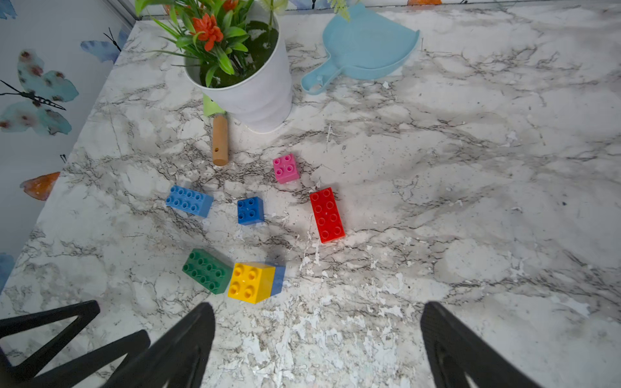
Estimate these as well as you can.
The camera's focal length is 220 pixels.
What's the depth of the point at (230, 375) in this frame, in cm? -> Approx. 27 cm.
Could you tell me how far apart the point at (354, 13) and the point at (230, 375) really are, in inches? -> Approx. 22 in.
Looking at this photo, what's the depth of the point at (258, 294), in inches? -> Approx. 9 in.
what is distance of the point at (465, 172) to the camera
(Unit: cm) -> Approx. 28 cm.
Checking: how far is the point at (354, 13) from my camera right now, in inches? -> Approx. 15 in.
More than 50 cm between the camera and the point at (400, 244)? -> No.
